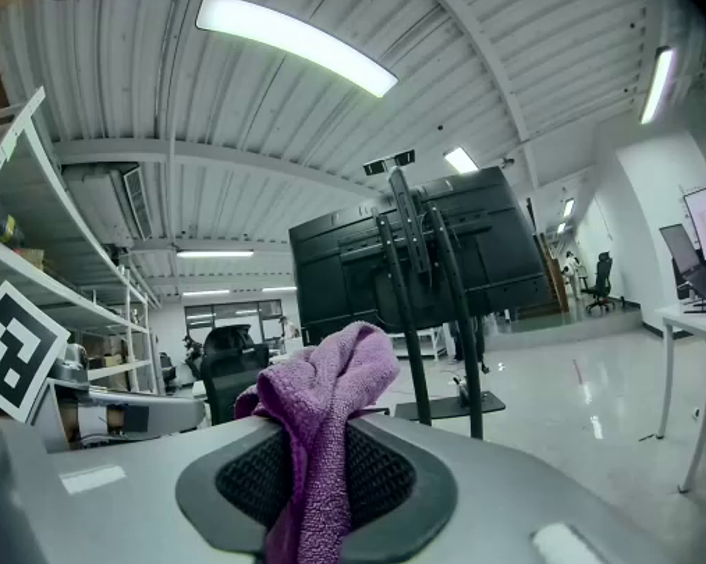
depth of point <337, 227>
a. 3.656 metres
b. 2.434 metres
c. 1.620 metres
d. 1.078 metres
d
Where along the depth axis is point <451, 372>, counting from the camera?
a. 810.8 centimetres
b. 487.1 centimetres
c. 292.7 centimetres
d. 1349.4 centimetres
c
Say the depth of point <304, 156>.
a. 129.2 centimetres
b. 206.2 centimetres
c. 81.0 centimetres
b
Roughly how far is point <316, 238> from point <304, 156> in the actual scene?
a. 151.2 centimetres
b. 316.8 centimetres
a
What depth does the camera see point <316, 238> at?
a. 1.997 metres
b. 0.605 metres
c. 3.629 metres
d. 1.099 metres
d
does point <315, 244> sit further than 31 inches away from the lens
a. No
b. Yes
b
